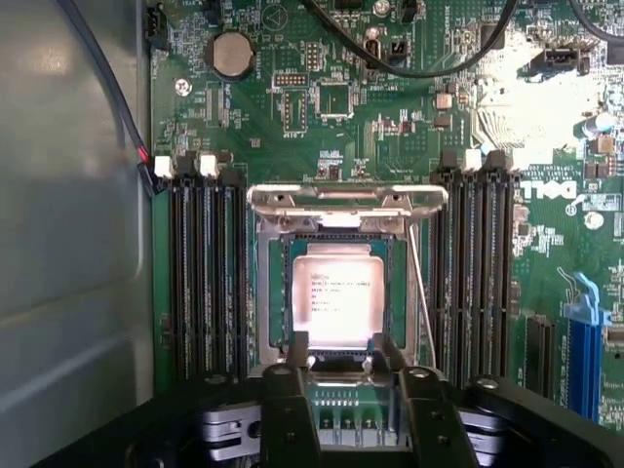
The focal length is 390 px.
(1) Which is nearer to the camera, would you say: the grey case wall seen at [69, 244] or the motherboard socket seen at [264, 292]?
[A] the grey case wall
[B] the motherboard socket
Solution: A
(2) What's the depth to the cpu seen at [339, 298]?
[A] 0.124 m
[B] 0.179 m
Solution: B
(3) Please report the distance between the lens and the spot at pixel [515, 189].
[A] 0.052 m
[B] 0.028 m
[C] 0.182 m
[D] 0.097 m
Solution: C
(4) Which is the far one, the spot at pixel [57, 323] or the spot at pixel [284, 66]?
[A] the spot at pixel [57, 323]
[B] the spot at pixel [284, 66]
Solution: B
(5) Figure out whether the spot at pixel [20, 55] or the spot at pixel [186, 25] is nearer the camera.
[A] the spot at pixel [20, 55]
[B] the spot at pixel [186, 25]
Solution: A
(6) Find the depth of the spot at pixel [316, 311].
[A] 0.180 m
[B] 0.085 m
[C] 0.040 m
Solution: A
